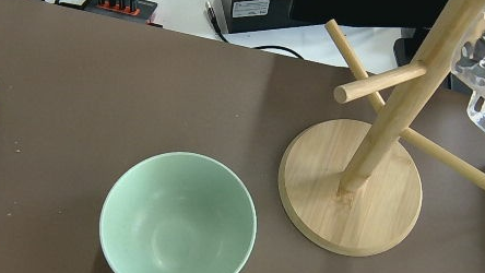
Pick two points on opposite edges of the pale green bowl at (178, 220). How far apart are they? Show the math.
Actual size ≈ 13.3 cm
Edge pixels: (99, 226), (256, 226)
Size in pixels = 256 - 99 = 157 px
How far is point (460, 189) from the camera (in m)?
0.54
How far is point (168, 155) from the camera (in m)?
0.46
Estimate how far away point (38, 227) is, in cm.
48.1
